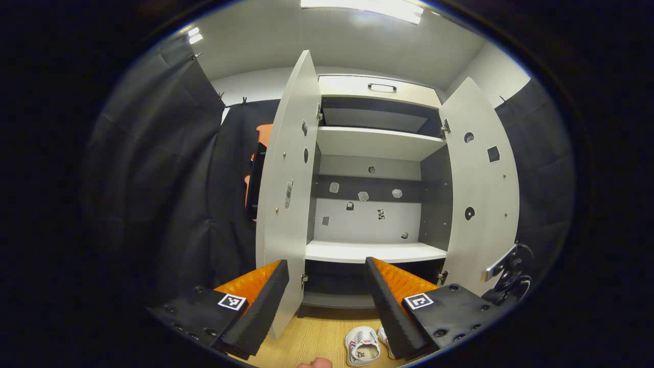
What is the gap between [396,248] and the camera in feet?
1.746

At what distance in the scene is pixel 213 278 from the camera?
0.671 meters

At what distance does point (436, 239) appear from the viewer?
48.9 centimetres

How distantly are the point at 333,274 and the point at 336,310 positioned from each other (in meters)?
0.208

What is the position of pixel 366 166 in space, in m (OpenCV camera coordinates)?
(0.176, -0.107, 0.708)

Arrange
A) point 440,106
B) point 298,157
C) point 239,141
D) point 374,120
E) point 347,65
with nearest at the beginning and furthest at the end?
point 298,157, point 440,106, point 374,120, point 239,141, point 347,65

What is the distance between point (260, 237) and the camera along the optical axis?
18.8 centimetres

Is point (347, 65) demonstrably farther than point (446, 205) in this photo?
Yes

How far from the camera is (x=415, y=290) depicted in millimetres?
76

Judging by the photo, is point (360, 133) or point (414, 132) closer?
point (360, 133)

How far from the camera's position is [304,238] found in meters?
0.403

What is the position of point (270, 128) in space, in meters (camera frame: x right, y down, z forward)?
(-0.362, -0.432, 0.941)

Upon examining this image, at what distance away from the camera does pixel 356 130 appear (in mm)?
497

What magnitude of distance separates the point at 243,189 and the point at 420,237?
3.209 ft

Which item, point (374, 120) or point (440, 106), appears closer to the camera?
point (440, 106)

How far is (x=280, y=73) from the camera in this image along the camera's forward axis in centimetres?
141.0

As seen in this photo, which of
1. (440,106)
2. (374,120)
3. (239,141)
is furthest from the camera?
(239,141)

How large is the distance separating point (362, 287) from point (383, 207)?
0.393m

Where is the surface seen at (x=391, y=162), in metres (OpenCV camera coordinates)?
(0.299, -0.129, 0.702)

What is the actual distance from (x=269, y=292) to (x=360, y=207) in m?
0.637

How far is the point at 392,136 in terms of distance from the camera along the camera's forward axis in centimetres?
49.8

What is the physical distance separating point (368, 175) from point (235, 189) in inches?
29.87

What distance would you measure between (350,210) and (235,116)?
1071 mm
